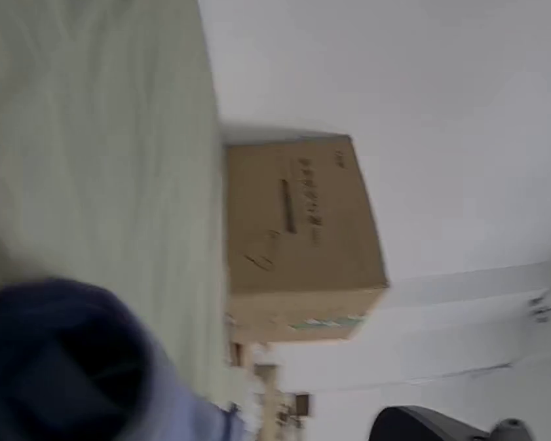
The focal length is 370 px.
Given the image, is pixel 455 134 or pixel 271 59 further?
pixel 455 134

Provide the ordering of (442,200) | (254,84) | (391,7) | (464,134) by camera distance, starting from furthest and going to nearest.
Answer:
(442,200), (464,134), (254,84), (391,7)

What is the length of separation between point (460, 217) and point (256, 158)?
4.187 ft

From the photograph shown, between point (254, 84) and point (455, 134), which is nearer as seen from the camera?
point (254, 84)

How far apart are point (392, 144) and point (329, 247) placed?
0.566 metres

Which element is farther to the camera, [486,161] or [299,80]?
[486,161]

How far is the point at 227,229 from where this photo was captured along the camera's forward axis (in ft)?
3.888

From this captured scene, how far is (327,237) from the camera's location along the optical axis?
3.900 ft

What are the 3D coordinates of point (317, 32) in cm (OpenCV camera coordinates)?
(14.8, -54.2, 101.6)

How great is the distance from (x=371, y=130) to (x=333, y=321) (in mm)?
708

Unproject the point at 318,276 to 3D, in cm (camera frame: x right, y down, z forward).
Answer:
(13.2, 16.3, 111.1)

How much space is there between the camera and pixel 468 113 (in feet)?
4.382

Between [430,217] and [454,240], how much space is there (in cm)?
39.3

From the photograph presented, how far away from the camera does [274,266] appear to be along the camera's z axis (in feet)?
3.679

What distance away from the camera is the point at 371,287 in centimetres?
109.8

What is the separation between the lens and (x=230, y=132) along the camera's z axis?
4.308ft

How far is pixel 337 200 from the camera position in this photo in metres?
1.274

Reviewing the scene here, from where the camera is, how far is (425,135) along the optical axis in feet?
4.668

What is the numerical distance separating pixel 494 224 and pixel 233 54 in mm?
1843

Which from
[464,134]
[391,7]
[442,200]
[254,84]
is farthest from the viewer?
[442,200]

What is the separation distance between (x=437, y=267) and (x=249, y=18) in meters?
2.109

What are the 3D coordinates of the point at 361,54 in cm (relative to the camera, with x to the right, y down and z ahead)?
(29.2, -51.0, 109.6)

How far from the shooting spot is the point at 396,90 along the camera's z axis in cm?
122.6
